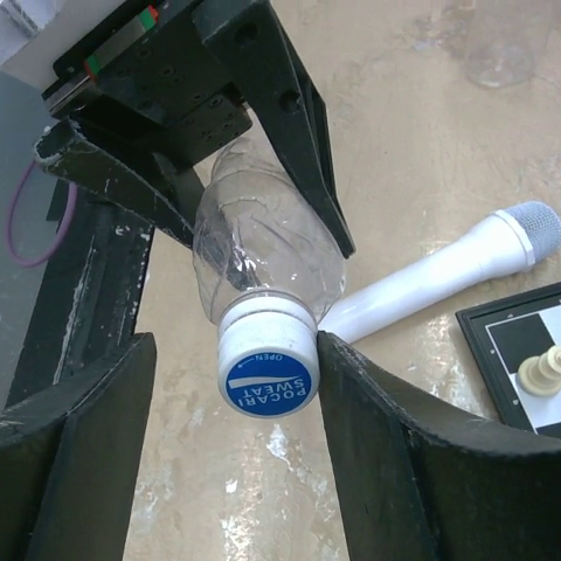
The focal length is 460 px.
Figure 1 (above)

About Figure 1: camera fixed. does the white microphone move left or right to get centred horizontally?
Left.
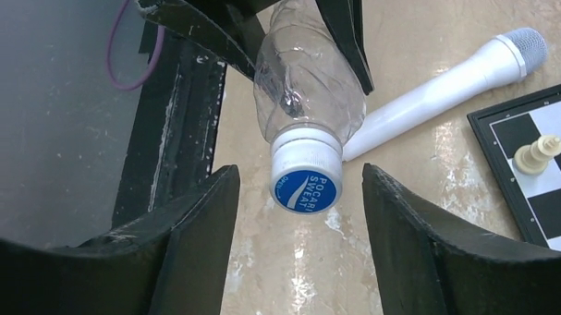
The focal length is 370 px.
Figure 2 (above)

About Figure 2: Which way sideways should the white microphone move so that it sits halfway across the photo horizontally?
Left.
